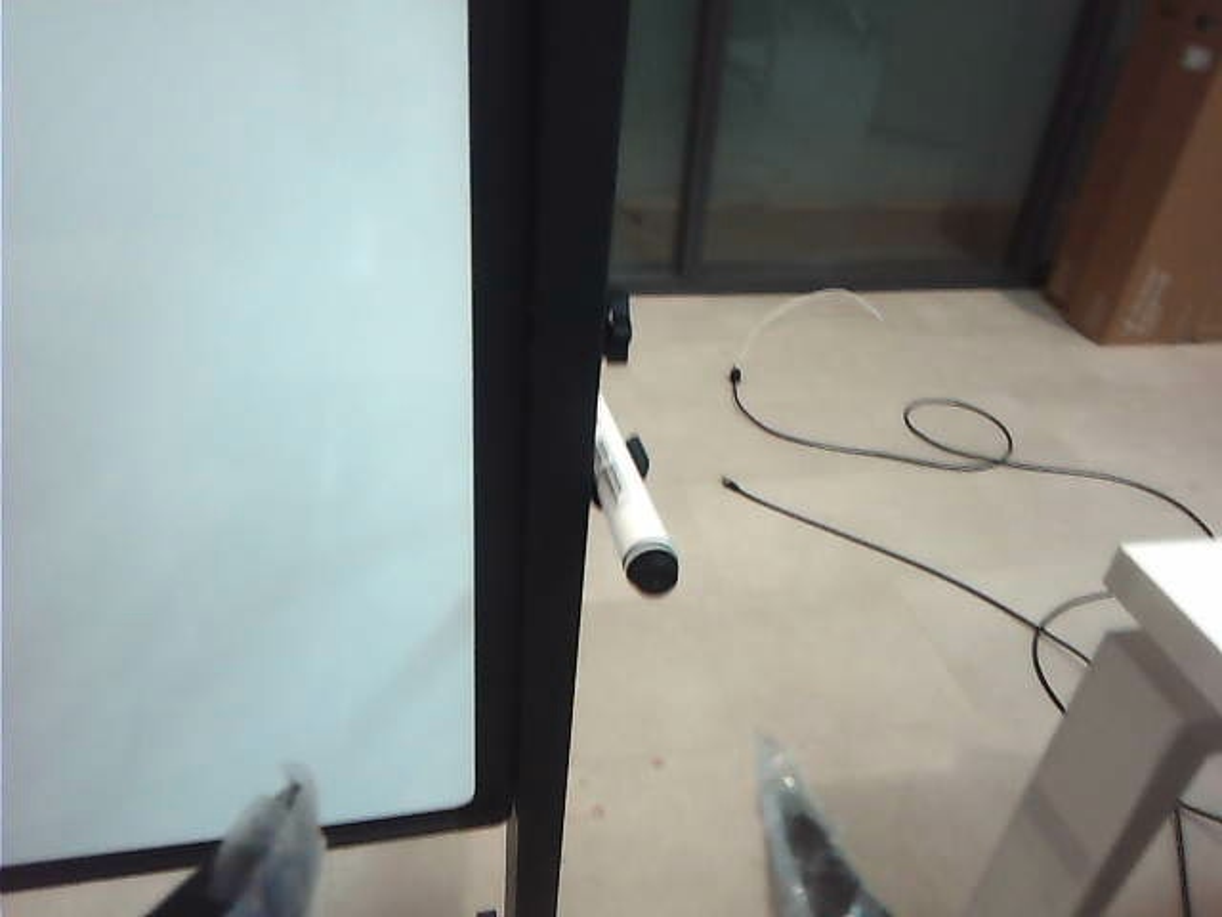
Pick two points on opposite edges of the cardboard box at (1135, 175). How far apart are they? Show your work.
True span ≈ 75.8 cm
Endpoints: (1135, 42), (1135, 341)
Span in pixels = 341 - 42 = 299 px
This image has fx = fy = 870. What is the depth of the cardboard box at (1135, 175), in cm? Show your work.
Depth = focal length * true span / span in pixels = 870 * 75.8 / 299 = 220.6 cm
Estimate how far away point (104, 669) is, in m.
0.291
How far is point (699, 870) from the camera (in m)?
1.038
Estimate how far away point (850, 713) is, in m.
1.261
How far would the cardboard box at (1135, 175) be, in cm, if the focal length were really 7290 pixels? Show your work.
Depth = focal length * true span / span in pixels = 7290 * 75.8 / 299 = 1848.1 cm
